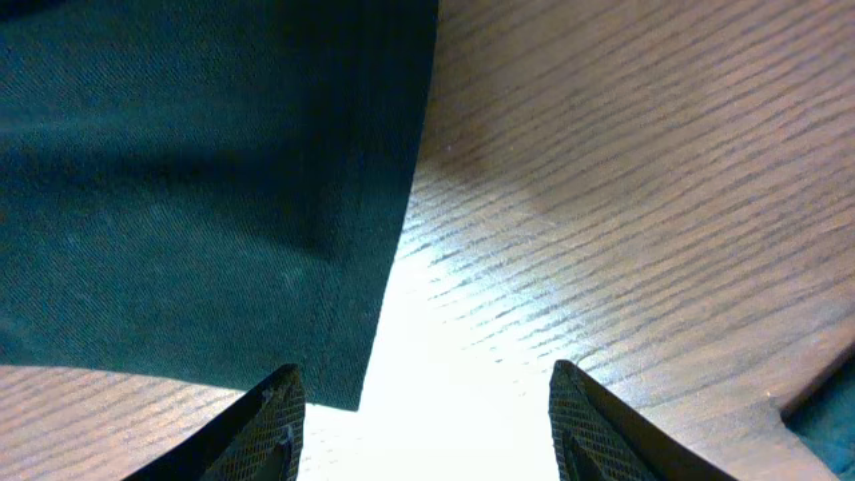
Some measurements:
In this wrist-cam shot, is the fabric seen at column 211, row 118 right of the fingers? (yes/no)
no

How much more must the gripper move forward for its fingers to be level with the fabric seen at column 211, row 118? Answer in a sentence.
In the gripper's forward direction, the gap from the tips to the fabric seen at column 211, row 118 measures 52 mm.

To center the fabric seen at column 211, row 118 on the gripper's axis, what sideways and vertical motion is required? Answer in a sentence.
The sideways and vertical offset from the gripper's axis to the fabric seen at column 211, row 118 is 60 mm left and 52 mm up.

